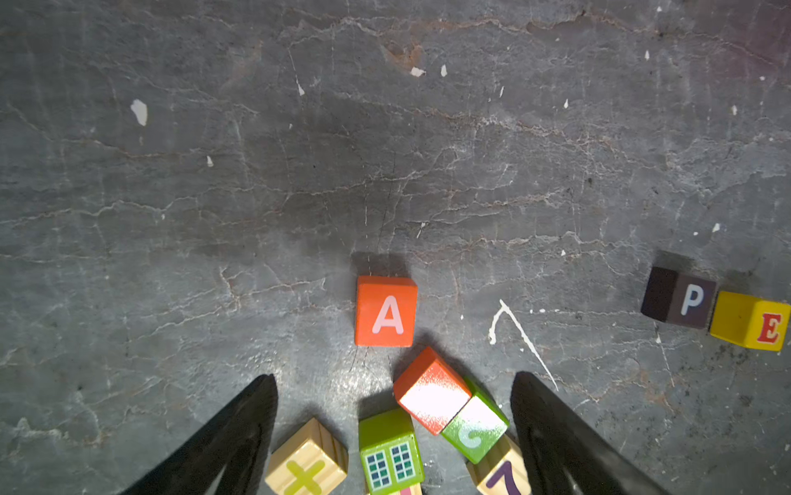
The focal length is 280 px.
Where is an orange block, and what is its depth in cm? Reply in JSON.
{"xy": [385, 294], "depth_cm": 13.5}
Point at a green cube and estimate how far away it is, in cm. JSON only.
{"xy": [388, 442], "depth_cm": 13.7}
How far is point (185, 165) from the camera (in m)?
0.13
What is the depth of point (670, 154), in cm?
16.9
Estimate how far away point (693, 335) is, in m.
0.19
